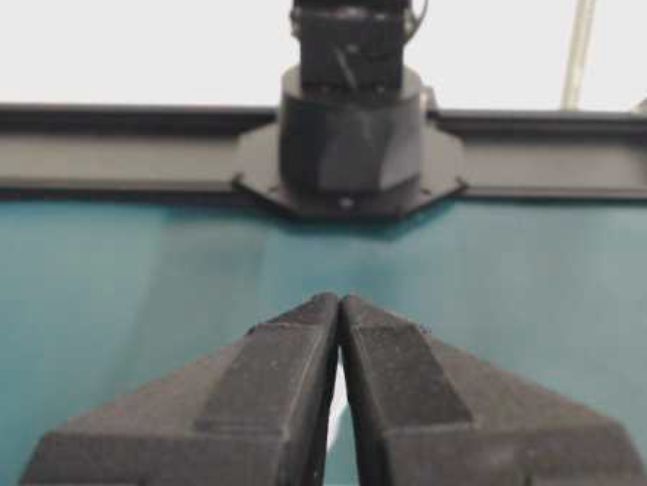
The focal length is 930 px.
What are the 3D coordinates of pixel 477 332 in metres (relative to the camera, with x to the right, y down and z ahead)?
(0.107, 0.062, 0.643)

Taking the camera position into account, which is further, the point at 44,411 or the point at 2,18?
the point at 2,18

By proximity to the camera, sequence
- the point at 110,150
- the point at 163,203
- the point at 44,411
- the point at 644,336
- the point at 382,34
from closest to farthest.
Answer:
the point at 44,411 → the point at 644,336 → the point at 382,34 → the point at 163,203 → the point at 110,150

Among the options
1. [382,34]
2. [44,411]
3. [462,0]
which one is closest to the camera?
[44,411]

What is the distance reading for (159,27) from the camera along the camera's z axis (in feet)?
4.289

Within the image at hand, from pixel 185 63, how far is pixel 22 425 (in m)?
0.852

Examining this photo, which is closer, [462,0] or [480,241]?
[480,241]

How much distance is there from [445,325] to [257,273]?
0.151m

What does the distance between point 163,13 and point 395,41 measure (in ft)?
2.165

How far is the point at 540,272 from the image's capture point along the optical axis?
0.709m

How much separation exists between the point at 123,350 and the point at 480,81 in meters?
0.885

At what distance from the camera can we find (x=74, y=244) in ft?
2.452

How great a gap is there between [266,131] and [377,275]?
257 millimetres

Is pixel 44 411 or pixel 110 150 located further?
pixel 110 150

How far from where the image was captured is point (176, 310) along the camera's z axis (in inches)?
26.26

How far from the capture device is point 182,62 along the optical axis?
4.369 feet

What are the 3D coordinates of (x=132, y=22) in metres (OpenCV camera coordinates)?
(-0.263, -0.303, 1.305)

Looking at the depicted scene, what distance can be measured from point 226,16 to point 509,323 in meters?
0.788

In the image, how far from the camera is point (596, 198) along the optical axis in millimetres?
809

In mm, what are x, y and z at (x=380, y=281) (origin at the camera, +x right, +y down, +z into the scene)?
(43, 29, 699)

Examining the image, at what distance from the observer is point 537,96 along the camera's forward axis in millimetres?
1382

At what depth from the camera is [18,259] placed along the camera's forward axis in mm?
729

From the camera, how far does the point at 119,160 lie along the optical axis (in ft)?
2.888
